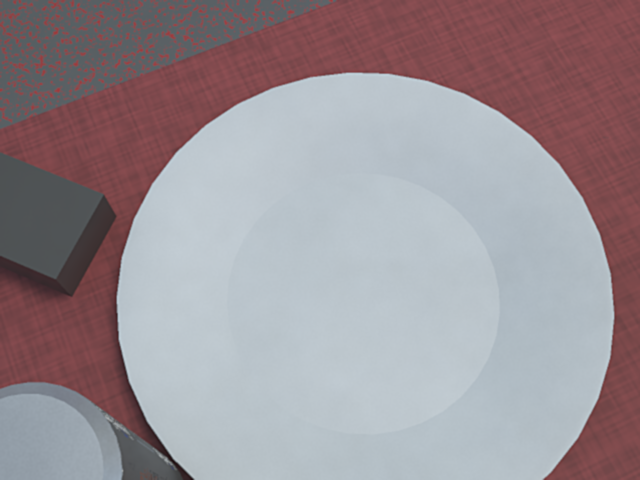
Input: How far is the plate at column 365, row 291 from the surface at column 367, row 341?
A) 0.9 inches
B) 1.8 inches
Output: A) 0.9 inches
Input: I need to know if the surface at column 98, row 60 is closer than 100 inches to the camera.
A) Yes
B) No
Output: A) Yes
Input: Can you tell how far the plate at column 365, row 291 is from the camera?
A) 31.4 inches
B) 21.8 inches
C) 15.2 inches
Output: C) 15.2 inches
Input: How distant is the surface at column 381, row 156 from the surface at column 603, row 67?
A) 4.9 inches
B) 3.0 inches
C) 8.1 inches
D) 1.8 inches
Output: A) 4.9 inches
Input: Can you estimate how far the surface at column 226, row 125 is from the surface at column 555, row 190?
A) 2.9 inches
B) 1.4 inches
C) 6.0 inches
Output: C) 6.0 inches
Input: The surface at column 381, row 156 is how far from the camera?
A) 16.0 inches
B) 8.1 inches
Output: A) 16.0 inches
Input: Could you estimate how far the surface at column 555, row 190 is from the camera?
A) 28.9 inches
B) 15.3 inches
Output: B) 15.3 inches
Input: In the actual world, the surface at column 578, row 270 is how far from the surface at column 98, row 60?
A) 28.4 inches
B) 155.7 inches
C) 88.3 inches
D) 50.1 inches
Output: D) 50.1 inches
